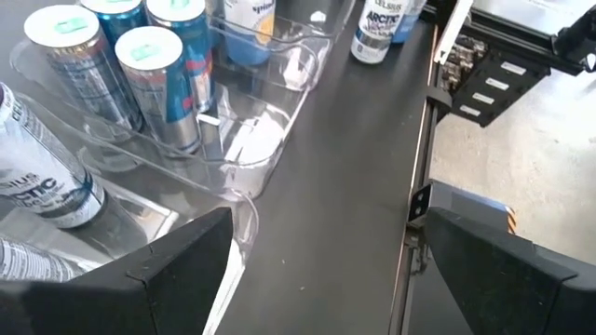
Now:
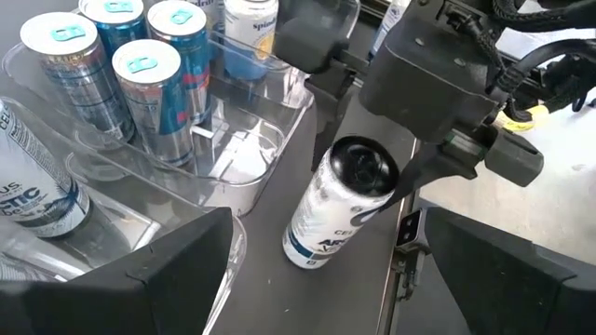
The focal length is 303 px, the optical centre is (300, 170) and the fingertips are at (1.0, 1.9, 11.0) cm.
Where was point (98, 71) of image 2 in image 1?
[102, 62]
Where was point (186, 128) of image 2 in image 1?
[193, 116]
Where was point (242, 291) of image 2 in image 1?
[257, 271]
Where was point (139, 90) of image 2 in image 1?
[143, 77]
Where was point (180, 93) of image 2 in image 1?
[184, 79]
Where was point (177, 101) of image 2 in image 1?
[182, 88]
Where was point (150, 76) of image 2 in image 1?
[153, 63]
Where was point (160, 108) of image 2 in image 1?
[165, 95]
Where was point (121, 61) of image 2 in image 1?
[124, 49]
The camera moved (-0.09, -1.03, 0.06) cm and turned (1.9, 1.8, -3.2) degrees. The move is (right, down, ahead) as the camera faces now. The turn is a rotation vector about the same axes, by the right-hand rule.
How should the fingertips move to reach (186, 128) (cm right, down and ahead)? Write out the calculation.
Same point in image 1: (193, 116)
Lens distortion: small
Corrected for the turn = (193, 116) rotated by (-1.9, -1.8, 3.2) degrees = (186, 120)
Shift in y = 120 − 128 = -8 px, too small to triangulate
Depth ≈ 31.9 cm
Right of the camera = (x − centre x) × depth ÷ focal length = (186 − 300) × 31.9 ÷ 303 = -12.0 cm
Down from the camera = (y − centre y) × depth ÷ focal length = (128 − 170) × 31.9 ÷ 303 = -4.4 cm
Offset = (right, down, depth) − fingertips = (-12.0, -4.4, 31.9) − (1.0, 1.9, 11.0) = (-13.0, -6.3, 20.9) cm
If I closed now, would that point be between the fingertips? no
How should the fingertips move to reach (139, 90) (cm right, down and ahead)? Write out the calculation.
Same point in image 1: (143, 77)
Lens distortion: small
Corrected for the turn = (143, 77) rotated by (-1.9, -1.8, 3.2) degrees = (138, 78)
Shift in y = 78 − 90 = -12 px
Pixels from centre = 78 − 170 = -92 px
Depth = (focal length × move down − pixels from centre × move ahead) ÷ shift = (303 × (-1.03) − (-92) × 0.06) ÷ (-12) = (-312.09 − (-5.52)) ÷ (-12) = -306.57 ÷ (-12) = 25.5 cm
Right of the camera ≈ -13.7 cm
Down from the camera ≈ -6.8 cm
Offset = (right, down, depth) − fingertips = (-13.7, -6.8, 25.5) − (1.0, 1.9, 11.0) = (-14.7, -8.7, 14.5) cm
If I closed now, would that point be between the fingertips? no
